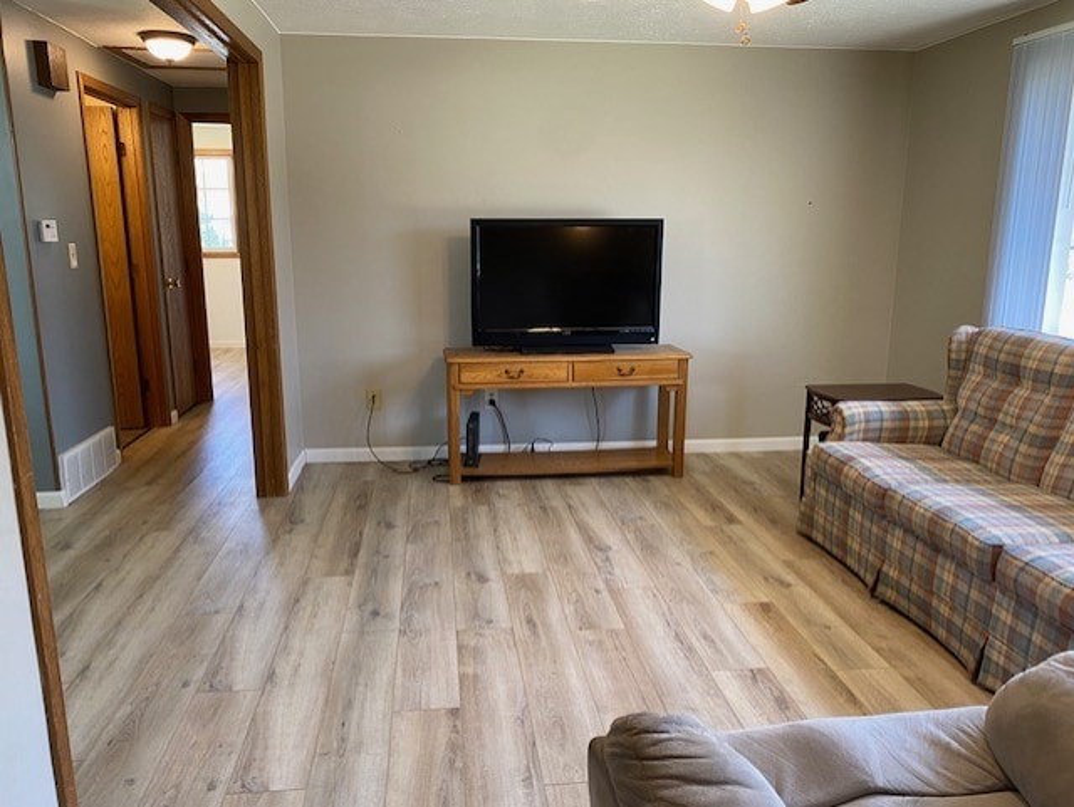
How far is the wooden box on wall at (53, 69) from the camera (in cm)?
370.7
